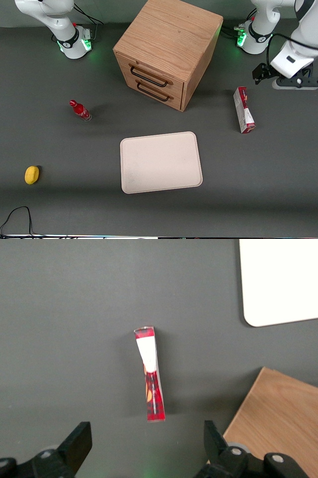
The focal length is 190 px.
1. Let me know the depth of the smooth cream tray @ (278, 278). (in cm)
46.8
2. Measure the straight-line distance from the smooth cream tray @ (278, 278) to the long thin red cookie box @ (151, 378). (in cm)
39.3
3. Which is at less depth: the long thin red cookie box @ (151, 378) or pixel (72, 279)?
long thin red cookie box @ (151, 378)
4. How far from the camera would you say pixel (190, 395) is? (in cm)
53.2
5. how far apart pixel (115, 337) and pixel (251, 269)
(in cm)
37.5
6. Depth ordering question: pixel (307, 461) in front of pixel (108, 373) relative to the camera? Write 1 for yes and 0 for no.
1
